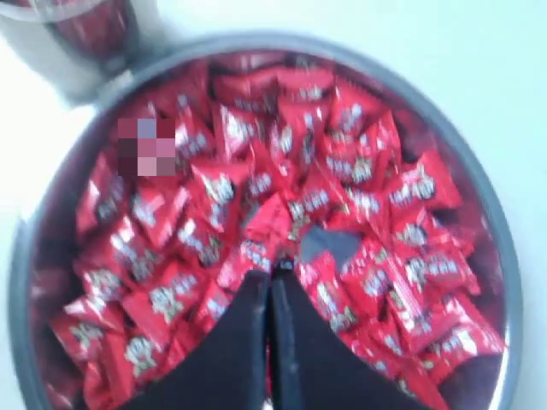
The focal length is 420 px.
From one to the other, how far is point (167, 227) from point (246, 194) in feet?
0.141

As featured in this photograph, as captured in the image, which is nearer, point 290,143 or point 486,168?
point 290,143

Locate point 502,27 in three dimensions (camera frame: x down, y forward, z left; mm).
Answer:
(-103, 274, -148)

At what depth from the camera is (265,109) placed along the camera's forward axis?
0.231 metres

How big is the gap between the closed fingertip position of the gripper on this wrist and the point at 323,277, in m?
0.103

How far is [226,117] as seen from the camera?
0.225 m

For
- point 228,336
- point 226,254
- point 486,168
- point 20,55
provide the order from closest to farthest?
point 228,336, point 20,55, point 226,254, point 486,168

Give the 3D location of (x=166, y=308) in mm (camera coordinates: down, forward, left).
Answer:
(58, 203, 51)

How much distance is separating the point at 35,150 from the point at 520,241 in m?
0.277

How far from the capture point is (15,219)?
0.724 feet

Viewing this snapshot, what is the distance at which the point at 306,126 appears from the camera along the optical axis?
0.216 metres

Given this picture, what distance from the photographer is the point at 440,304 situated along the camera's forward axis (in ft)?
0.681

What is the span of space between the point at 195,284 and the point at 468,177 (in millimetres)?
149

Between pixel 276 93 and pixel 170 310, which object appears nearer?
pixel 170 310

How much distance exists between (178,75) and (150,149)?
3.9 cm

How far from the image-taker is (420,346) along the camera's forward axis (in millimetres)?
202

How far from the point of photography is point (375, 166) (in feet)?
0.738

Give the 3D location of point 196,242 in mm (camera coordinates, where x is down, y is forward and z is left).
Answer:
(28, 213, 38)

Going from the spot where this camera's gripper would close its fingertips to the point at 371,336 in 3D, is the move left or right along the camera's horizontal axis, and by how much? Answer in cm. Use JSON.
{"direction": "right", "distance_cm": 5.0}

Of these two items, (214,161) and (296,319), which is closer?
(296,319)

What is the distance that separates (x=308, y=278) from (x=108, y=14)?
153 mm

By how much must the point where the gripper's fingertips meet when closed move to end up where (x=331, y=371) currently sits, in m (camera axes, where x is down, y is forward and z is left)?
(-0.002, -0.050, -0.010)

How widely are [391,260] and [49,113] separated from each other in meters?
0.199

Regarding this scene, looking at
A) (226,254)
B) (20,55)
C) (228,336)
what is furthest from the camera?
(226,254)

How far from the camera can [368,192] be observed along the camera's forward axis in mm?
232

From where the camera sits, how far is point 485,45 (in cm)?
27.1

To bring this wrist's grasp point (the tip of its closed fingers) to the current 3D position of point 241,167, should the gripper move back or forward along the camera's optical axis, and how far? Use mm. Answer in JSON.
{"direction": "forward", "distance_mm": 94}
